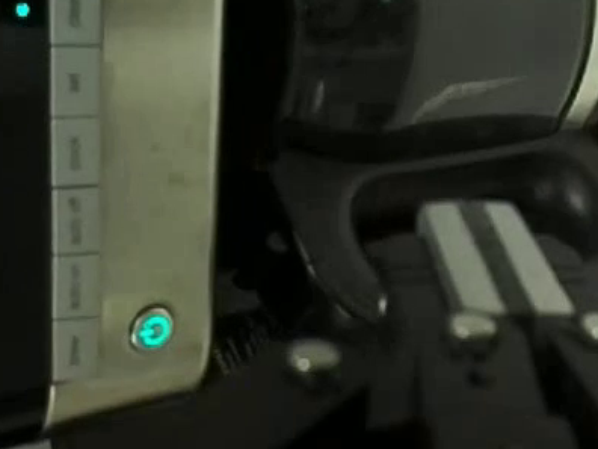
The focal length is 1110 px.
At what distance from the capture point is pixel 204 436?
0.107m

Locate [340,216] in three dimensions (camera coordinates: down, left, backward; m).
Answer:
(-0.002, -0.012, -0.314)

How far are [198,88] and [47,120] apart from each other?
0.126 ft

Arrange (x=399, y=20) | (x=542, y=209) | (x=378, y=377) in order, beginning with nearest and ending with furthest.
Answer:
1. (x=378, y=377)
2. (x=399, y=20)
3. (x=542, y=209)

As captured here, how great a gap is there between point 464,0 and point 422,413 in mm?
229

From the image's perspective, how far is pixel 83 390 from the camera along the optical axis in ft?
0.893

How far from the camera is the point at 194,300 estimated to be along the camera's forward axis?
0.930ft

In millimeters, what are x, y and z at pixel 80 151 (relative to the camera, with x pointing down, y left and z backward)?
(-17, 50, -251)

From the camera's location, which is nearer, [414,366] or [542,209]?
[414,366]

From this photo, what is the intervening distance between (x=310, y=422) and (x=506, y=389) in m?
0.022

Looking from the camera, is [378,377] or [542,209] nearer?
[378,377]

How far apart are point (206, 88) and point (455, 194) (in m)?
0.108

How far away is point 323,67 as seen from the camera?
0.316m

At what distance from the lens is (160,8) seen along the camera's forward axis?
25.1cm

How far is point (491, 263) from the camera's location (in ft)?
0.499

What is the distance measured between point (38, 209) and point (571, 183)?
187 mm

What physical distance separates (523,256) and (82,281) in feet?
0.449

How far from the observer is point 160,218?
10.62 inches

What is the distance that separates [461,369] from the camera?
0.123 meters

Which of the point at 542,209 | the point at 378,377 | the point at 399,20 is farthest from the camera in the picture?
the point at 542,209

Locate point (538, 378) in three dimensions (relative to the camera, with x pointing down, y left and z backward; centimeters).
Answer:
(1.8, -2.8, -13.4)

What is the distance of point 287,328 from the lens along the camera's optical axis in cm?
32.0
